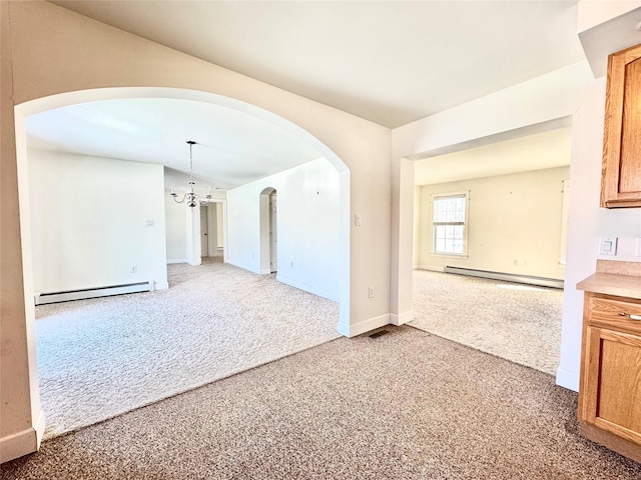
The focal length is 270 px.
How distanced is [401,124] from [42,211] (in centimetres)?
533

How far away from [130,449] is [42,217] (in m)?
4.44

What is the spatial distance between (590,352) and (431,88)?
83.9 inches

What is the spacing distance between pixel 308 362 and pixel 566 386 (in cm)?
194

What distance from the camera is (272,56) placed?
185cm

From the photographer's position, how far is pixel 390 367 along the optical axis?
2244 millimetres

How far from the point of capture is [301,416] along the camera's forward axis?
1.67 m

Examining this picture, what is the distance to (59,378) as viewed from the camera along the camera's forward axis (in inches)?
83.1

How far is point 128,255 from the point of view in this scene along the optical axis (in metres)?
4.78

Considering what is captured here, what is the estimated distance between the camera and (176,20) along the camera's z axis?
5.02 feet

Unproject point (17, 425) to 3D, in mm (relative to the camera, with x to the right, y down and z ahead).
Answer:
(-1548, 949, 1364)

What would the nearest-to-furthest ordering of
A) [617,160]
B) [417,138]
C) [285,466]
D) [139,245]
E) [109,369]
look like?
[285,466] → [617,160] → [109,369] → [417,138] → [139,245]

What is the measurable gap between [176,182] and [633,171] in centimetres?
785

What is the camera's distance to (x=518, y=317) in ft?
11.4

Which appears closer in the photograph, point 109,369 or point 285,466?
point 285,466

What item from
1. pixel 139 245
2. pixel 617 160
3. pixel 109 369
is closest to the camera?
pixel 617 160

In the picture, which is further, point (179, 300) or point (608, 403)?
point (179, 300)

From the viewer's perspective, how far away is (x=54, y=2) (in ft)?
4.55

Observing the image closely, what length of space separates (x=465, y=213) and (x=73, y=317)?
7.59m

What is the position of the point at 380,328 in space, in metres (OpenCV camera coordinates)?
(0.69, 1.03, 3.10)

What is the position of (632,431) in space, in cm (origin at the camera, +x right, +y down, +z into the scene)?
(153, 94, 131)

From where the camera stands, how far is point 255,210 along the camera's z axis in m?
6.78

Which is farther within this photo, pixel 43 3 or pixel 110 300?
pixel 110 300
